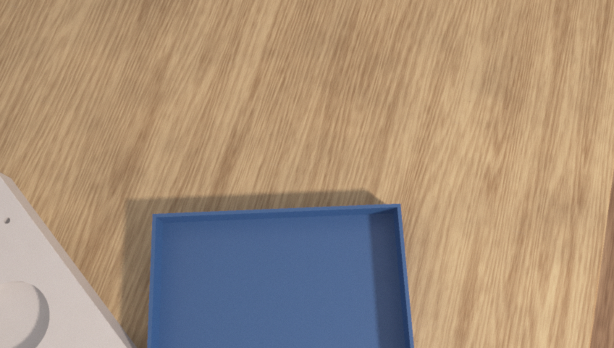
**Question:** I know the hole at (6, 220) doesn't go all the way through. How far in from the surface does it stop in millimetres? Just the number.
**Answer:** 4

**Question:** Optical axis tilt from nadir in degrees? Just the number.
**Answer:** 17

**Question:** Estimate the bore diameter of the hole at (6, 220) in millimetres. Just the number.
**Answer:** 4

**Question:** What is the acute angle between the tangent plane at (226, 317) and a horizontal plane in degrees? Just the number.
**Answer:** 0

